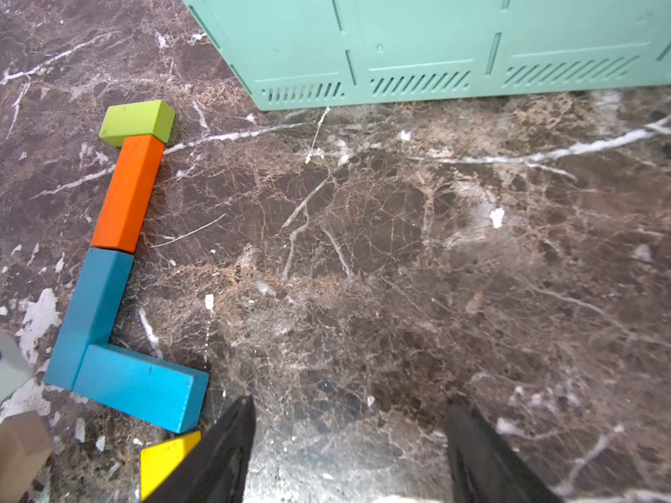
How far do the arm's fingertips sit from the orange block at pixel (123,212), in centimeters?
Right now, the orange block at pixel (123,212) is 22.2 centimeters from the gripper tips.
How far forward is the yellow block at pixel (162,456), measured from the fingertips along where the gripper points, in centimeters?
Along the gripper's pointing direction, the yellow block at pixel (162,456) lies ahead of the fingertips by 3.0 centimeters.
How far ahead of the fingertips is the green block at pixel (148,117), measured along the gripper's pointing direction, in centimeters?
The axial distance from the jaws to the green block at pixel (148,117) is 19.0 centimeters.
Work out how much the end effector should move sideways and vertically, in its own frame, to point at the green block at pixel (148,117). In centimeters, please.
Aligning the claw with the green block at pixel (148,117) in the gripper's own frame takes 16.7 centimeters to the left and 7.6 centimeters up.
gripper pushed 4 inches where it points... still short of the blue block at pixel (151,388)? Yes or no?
No
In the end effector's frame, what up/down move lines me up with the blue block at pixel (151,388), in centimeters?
In the tool frame, the vertical correction needed to align with the blue block at pixel (151,388) is 5.8 centimeters down.
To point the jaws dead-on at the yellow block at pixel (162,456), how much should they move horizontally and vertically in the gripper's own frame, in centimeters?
In gripper coordinates, pointing the fingers straight at the yellow block at pixel (162,456) calls for a shift of 10.5 centimeters to the left and 7.9 centimeters down.
